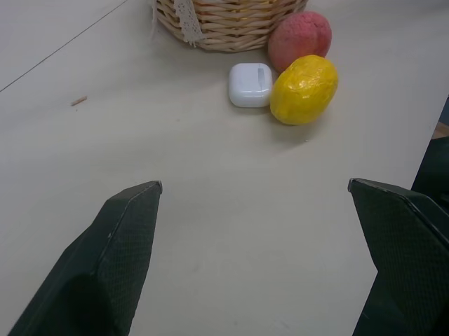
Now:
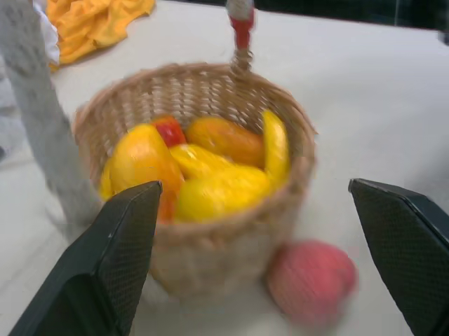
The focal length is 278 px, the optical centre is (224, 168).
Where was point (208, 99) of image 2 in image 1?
out of view
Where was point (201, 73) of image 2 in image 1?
out of view
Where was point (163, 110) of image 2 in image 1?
out of view
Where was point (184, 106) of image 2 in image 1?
out of view
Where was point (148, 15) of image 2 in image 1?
out of view
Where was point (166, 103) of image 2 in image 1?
out of view
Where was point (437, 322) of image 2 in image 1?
on the gripper
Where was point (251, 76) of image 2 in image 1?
out of view
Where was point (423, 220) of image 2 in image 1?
on the gripper
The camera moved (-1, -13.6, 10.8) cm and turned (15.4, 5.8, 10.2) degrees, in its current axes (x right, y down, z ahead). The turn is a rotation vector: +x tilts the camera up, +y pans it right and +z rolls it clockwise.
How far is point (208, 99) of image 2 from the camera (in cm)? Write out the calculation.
Same point in image 1: out of view, so can't triangulate
Depth by eye ≈ 30.1 cm
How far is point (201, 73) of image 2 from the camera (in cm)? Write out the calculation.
Same point in image 1: out of view, so can't triangulate
Depth by eye ≈ 28.2 cm
